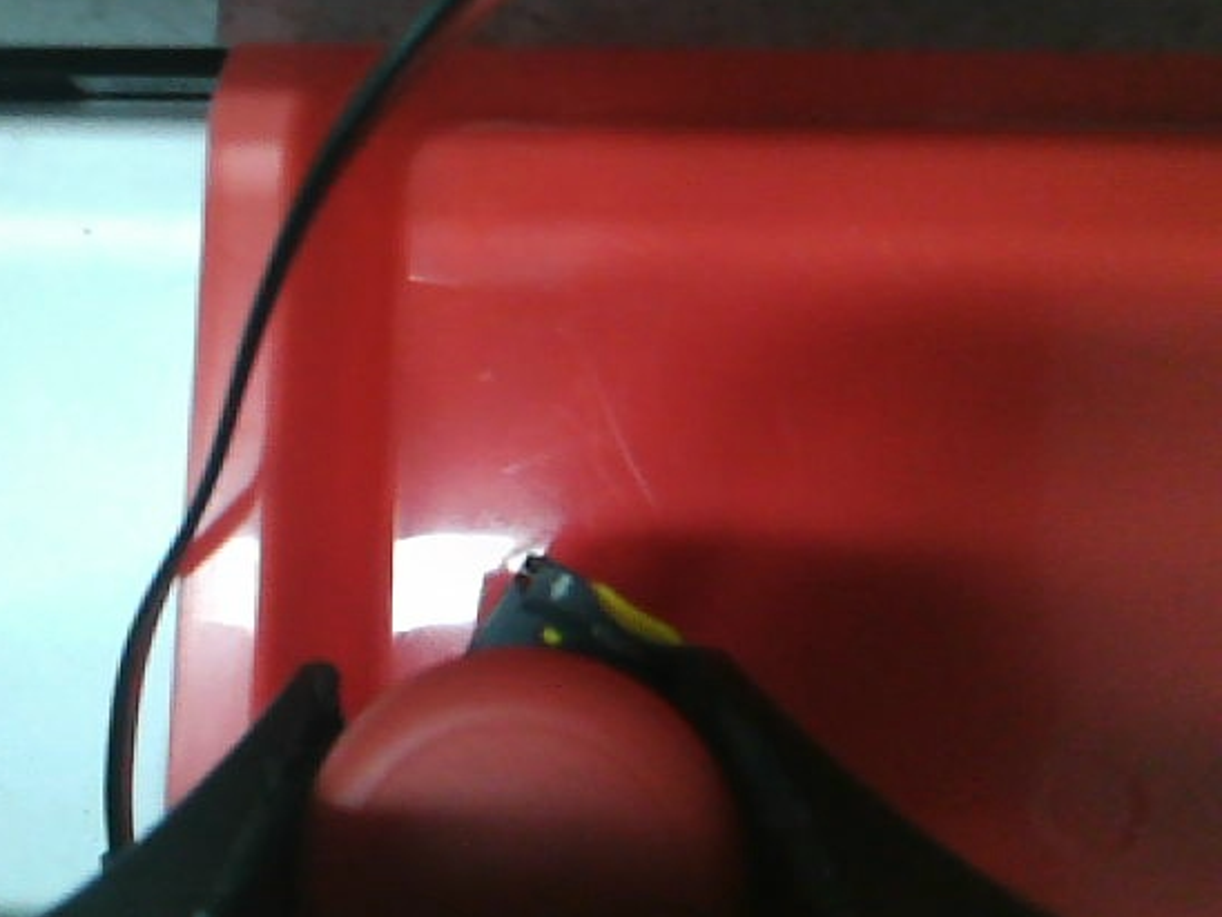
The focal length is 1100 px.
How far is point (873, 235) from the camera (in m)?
0.180
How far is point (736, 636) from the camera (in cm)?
17.9
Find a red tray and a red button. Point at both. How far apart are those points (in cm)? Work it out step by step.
Red tray: pixel (868, 338), depth ~ 17.9 cm
Red button: pixel (522, 840), depth ~ 8.2 cm
Gap in the image plane ~ 7.5 cm
Depth gap = 17.9 - 8.2 = 9.7 cm
Total distance = sqrt(gap in the image plane**2 + depth gap**2) = sqrt(7.5**2 + 9.7**2) = 12.3 cm
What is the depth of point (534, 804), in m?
0.083
